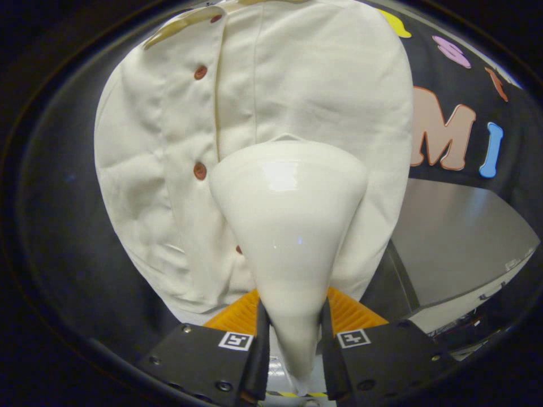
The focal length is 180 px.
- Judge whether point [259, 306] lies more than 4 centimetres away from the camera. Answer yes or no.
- Yes.
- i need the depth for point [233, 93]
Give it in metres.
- 0.100 metres.
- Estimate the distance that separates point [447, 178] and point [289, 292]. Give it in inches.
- 26.5 inches.
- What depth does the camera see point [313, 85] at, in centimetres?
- 8.9 centimetres.
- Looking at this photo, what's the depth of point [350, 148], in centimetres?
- 10.6 centimetres.
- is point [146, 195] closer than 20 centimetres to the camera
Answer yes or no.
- Yes.
